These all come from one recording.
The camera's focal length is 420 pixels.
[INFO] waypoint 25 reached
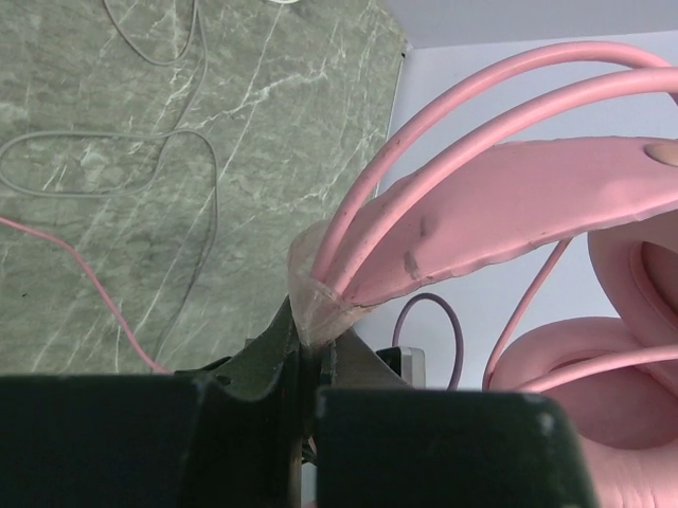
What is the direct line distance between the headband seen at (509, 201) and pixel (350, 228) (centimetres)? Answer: Around 3.9 centimetres, point to point.
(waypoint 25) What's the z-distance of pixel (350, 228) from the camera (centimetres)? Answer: About 10.5 centimetres from the camera.
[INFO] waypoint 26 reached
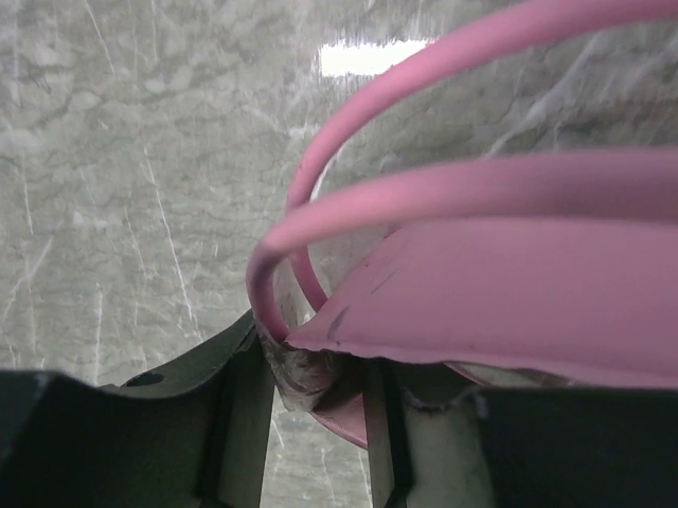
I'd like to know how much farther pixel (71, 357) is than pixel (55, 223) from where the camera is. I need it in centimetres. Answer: Estimated 4.5 centimetres.
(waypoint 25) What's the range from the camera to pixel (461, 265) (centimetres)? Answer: About 9.6 centimetres from the camera.
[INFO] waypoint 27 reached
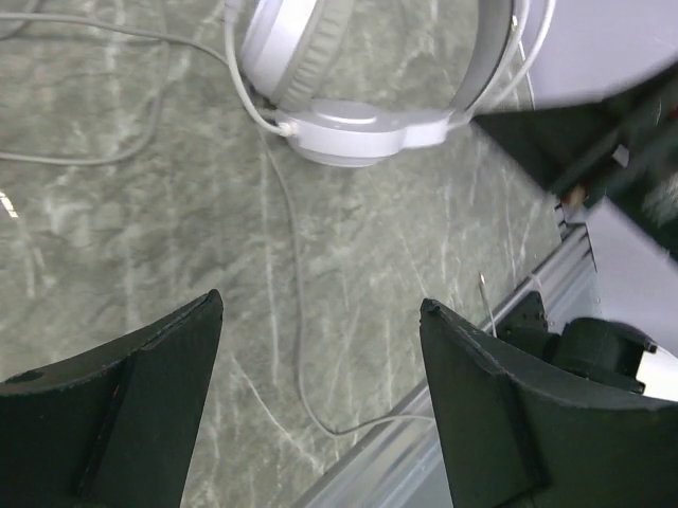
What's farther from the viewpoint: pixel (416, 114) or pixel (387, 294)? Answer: Probably pixel (387, 294).
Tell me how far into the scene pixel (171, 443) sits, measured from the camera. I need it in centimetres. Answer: It's about 10.6 centimetres away.
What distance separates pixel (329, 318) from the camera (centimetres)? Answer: Roughly 37.5 centimetres.
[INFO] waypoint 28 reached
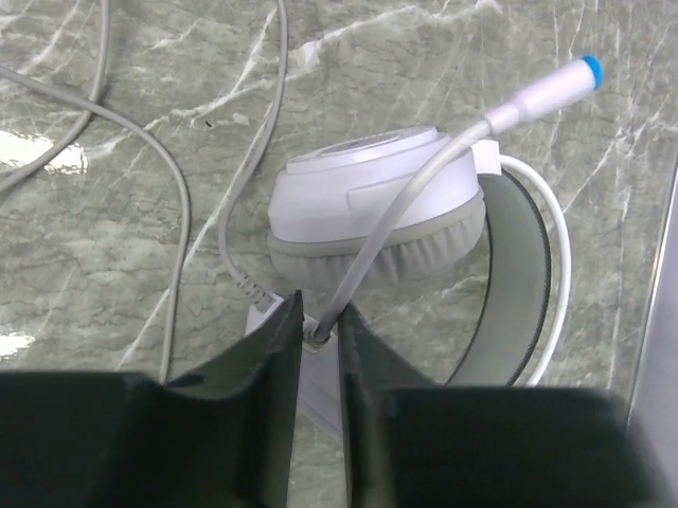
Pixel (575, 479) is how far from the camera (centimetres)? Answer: Roughly 2.8 centimetres from the viewpoint.
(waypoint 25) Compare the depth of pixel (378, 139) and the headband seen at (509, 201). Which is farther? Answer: I'd go with pixel (378, 139).
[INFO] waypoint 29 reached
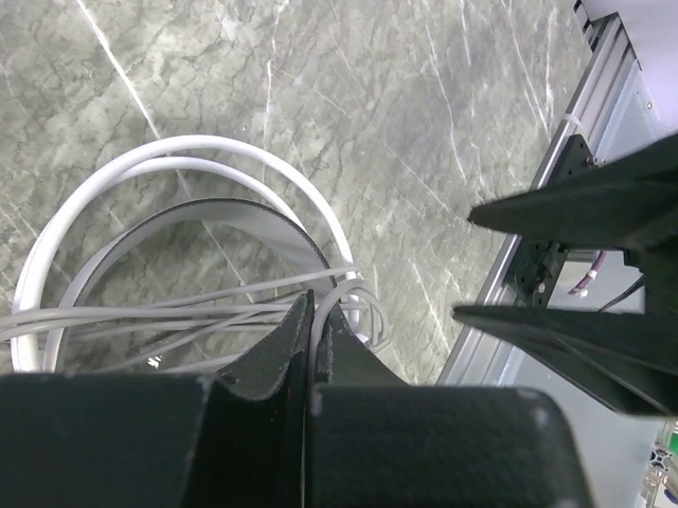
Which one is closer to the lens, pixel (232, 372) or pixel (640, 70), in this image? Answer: Pixel (232, 372) is closer to the camera.
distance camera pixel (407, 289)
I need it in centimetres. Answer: 33.1 centimetres or so.
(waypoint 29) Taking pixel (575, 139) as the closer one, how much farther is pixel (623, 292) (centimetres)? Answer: Around 8.8 centimetres, I think.
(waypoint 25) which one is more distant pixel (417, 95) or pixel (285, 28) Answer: I'd go with pixel (417, 95).
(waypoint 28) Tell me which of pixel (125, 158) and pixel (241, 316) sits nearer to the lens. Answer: Pixel (125, 158) is closest.
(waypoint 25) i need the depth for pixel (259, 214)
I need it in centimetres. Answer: 59.6 centimetres or so.
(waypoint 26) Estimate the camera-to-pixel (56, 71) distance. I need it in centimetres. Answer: Maybe 18.5 centimetres.
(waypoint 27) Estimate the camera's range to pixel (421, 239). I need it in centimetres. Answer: About 44.6 centimetres.
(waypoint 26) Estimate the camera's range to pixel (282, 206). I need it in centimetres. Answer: 17.6 centimetres from the camera.
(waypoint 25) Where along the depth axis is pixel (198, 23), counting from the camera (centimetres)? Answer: Maybe 45.5 centimetres.
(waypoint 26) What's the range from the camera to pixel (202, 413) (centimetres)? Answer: Roughly 6.5 centimetres from the viewpoint.
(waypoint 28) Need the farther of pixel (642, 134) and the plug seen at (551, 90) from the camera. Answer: Pixel (642, 134) is further.
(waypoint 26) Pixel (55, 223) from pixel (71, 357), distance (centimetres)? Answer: About 9.7 centimetres apart.
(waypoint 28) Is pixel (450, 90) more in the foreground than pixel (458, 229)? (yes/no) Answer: No
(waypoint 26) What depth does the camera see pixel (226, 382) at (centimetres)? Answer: That's 7.9 centimetres.
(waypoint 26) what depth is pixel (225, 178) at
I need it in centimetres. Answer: Its depth is about 18.0 centimetres.
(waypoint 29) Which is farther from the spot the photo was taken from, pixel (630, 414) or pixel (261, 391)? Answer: I think pixel (630, 414).
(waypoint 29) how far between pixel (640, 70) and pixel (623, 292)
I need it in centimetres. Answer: That's roughly 29.9 centimetres.
